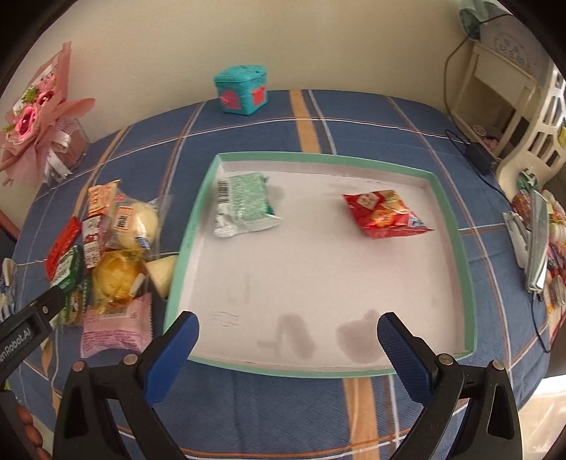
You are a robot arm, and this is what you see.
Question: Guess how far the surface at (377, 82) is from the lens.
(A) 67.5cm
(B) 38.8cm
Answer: (B) 38.8cm

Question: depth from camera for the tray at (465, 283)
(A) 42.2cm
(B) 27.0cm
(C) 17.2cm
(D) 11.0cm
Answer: (C) 17.2cm

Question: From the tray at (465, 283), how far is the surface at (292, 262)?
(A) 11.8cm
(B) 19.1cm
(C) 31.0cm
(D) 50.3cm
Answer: (B) 19.1cm

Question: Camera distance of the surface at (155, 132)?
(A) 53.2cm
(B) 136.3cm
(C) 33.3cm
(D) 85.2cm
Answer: (C) 33.3cm

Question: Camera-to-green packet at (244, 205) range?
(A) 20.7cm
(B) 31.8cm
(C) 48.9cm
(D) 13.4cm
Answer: (A) 20.7cm

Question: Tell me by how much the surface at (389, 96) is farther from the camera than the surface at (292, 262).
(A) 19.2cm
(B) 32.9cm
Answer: (A) 19.2cm

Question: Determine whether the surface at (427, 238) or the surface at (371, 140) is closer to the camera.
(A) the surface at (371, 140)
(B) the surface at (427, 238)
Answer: (B) the surface at (427, 238)

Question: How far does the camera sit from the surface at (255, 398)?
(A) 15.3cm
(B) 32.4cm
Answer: (A) 15.3cm

